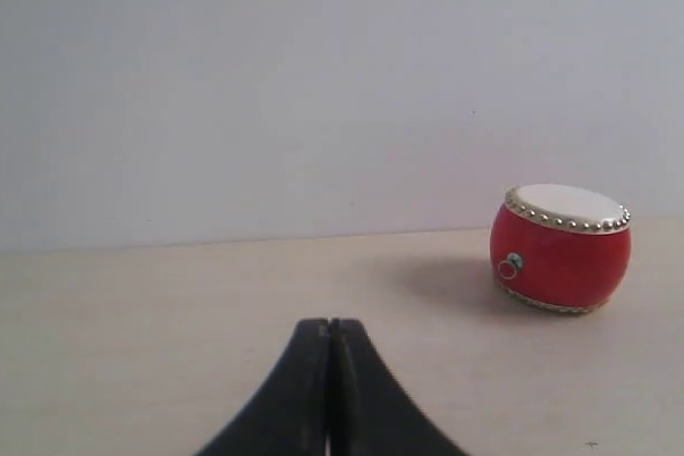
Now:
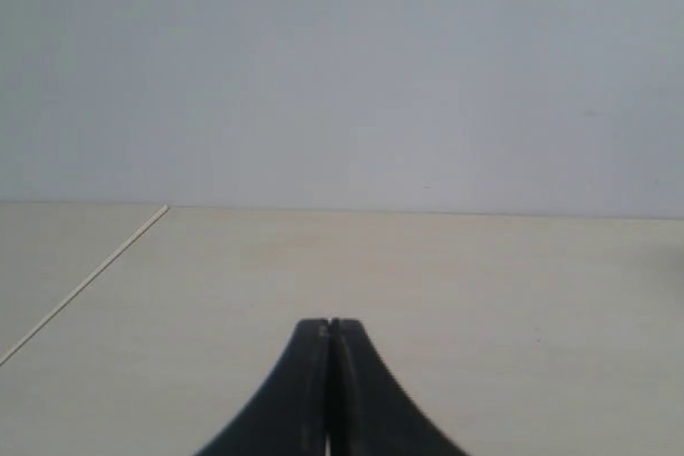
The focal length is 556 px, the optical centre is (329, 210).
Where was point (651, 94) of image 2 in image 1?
[336, 131]
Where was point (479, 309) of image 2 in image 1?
[193, 342]
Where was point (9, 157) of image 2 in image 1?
out of view
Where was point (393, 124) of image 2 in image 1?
[101, 160]
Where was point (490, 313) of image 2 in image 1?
[204, 344]
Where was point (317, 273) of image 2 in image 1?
[12, 331]
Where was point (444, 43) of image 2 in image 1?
[147, 79]
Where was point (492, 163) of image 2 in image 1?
[209, 196]
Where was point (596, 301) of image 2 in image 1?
[300, 317]
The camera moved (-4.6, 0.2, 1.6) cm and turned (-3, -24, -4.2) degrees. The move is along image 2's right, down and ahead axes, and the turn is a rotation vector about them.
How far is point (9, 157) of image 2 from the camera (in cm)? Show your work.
Same point in image 1: out of view, so can't triangulate
Depth by eye ≈ 75.8 cm
